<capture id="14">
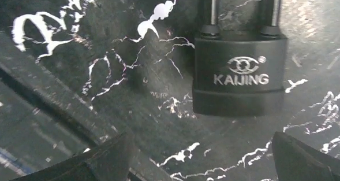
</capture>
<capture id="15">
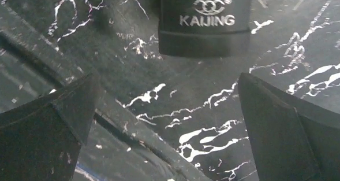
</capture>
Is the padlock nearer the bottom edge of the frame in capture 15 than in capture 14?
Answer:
no
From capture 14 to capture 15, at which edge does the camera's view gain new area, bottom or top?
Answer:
bottom
